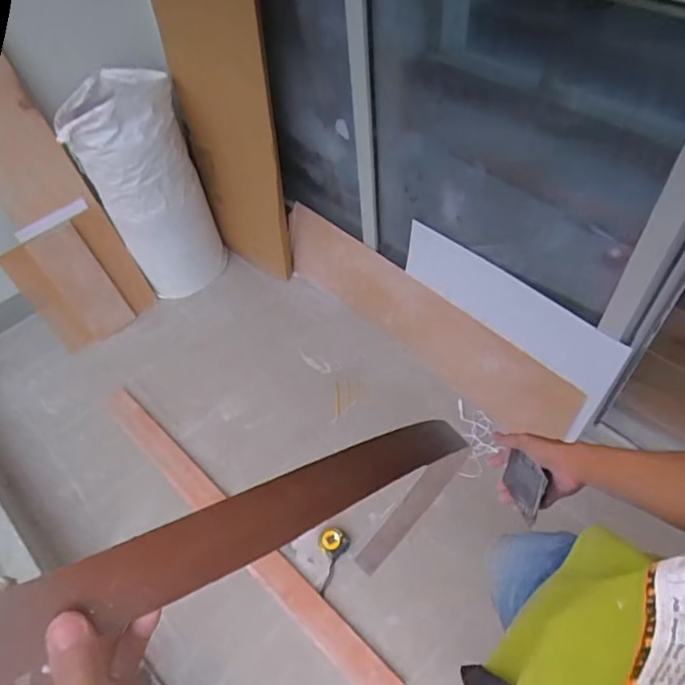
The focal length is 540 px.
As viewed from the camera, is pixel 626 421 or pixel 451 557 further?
pixel 626 421

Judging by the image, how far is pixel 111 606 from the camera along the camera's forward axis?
28.9 cm

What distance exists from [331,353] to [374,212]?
0.479 metres

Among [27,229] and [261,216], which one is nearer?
[27,229]

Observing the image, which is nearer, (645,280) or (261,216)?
(645,280)

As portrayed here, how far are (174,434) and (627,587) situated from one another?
56.41 inches

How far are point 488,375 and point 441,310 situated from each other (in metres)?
0.234

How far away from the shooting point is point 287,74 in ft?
4.719

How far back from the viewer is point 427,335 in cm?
165.6

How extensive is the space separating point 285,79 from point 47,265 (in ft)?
3.164

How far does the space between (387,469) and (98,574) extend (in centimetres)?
23.2

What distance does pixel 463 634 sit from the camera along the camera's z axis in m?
1.221

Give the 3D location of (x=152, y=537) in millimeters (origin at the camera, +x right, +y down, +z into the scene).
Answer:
(-110, 113, 311)

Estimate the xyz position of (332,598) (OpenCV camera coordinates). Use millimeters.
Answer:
(-24, 623, 1301)

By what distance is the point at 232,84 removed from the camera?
4.816 ft

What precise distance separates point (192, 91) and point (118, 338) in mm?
882

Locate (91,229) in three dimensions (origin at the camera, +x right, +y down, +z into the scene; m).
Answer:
(-0.813, -0.368, 1.736)

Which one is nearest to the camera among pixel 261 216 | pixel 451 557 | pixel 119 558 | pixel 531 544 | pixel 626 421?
pixel 119 558

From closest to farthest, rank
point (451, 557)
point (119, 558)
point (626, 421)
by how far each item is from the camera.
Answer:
1. point (119, 558)
2. point (451, 557)
3. point (626, 421)

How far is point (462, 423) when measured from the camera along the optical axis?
155.4 cm

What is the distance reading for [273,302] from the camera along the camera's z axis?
1902 mm

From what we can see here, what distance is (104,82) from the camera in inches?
63.78

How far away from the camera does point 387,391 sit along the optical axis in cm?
168.0
